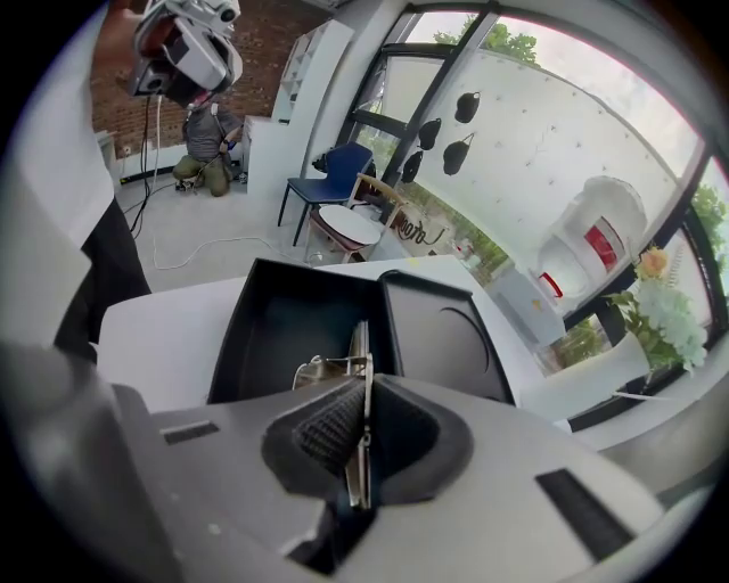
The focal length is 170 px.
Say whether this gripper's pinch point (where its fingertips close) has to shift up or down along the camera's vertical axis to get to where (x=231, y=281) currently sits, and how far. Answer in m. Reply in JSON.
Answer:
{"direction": "up", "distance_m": 0.061}

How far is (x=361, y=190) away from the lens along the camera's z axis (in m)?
1.248

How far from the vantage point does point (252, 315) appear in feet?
0.465

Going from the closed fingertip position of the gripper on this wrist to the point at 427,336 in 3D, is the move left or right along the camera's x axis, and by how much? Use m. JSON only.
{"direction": "right", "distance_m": 0.060}

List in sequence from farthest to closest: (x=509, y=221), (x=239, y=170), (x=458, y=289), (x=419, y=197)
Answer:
(x=239, y=170)
(x=419, y=197)
(x=509, y=221)
(x=458, y=289)

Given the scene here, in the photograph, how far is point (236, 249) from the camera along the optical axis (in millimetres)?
1042

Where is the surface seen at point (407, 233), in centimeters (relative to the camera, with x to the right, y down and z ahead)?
(25.4, -37.7, 112.6)

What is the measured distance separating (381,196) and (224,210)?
55.80 inches

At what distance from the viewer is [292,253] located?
1253mm

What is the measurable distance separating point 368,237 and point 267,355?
937 millimetres

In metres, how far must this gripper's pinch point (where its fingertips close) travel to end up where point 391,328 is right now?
0.047

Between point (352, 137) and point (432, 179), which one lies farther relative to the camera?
point (352, 137)

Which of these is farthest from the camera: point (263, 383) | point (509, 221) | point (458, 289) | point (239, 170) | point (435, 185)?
point (239, 170)

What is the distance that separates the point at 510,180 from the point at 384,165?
1121 millimetres

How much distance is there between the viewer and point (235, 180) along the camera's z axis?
4.972 feet

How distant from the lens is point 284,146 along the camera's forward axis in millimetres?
1322

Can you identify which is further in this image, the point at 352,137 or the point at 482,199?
the point at 352,137

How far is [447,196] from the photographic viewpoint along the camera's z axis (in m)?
1.112

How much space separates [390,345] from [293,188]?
137.6 cm

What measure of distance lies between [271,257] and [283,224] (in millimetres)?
443

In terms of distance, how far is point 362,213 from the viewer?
129.8 centimetres

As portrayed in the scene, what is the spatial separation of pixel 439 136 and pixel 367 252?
3.528ft

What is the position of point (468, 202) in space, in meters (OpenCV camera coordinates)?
(0.683, -0.603, 1.016)

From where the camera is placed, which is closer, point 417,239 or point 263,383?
point 263,383

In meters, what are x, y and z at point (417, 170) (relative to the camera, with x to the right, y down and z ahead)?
(0.379, -0.953, 1.186)

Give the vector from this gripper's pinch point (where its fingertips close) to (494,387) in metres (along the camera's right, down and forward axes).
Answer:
(0.137, 0.050, 0.034)

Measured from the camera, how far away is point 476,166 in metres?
0.893
